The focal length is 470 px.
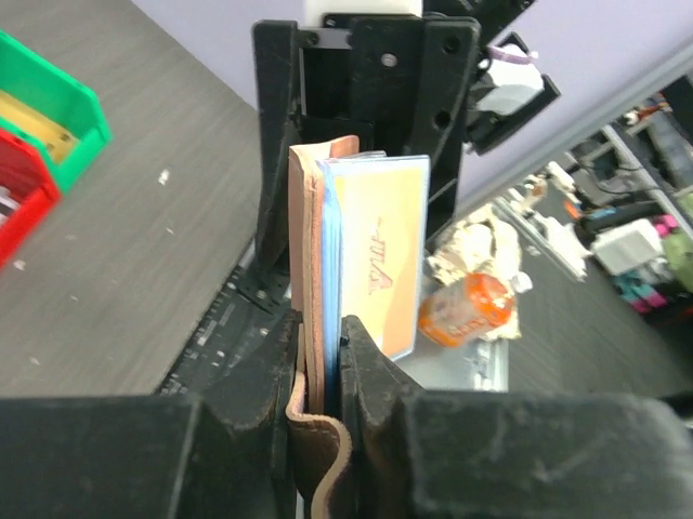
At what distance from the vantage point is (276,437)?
77 mm

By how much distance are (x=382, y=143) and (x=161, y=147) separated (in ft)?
1.76

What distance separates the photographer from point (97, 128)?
0.56 m

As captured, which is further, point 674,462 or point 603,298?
point 603,298

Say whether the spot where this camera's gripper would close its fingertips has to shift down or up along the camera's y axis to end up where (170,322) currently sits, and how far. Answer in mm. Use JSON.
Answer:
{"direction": "down", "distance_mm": 57}

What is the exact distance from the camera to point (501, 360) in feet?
3.27

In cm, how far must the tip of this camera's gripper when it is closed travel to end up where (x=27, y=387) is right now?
41.4

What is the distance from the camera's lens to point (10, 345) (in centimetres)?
43.1

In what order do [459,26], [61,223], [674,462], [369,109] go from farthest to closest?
1. [61,223]
2. [369,109]
3. [459,26]
4. [674,462]

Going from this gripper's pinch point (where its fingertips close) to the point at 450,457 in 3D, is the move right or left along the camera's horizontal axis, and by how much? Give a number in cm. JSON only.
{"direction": "right", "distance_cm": 1.7}

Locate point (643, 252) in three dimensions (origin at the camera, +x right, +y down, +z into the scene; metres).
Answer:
(2.663, -0.062, 4.294)

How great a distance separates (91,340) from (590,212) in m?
1.36

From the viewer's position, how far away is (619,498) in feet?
0.10

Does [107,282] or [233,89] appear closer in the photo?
[107,282]

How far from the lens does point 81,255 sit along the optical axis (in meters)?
0.52

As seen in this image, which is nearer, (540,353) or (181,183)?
(181,183)

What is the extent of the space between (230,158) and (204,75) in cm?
18.3

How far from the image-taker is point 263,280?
26.43 inches

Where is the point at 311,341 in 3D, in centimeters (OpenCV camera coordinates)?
(-0.9, 2.0, 11.5)

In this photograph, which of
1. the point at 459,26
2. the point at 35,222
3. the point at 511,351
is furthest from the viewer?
the point at 511,351

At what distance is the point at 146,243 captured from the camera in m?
0.58

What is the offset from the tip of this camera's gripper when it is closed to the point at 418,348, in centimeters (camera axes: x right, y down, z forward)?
(13.6, 13.9, 68.3)

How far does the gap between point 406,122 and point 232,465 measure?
20.2 cm

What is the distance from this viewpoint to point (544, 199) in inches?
61.70

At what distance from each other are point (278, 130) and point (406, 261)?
8.9 centimetres

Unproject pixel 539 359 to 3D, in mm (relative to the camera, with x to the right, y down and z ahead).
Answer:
(1201, 625, 2958)

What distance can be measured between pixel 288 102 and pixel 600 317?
4400 millimetres
